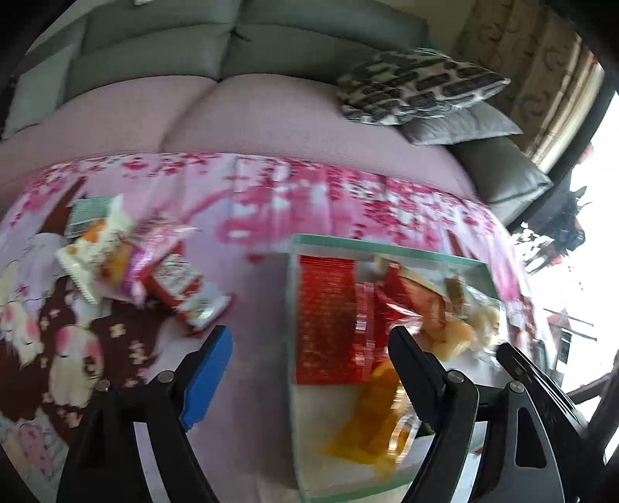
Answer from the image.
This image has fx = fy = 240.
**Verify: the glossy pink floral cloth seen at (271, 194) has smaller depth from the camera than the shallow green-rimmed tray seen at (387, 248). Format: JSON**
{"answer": false}

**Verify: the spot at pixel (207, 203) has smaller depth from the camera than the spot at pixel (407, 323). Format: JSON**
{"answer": false}

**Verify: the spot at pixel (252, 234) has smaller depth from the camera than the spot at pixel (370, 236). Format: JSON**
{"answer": true}

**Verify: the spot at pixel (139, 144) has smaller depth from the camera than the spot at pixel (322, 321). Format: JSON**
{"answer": false}

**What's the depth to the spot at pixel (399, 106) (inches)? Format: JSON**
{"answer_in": 16}

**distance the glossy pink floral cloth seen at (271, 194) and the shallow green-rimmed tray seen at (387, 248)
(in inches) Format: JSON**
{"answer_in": 6}

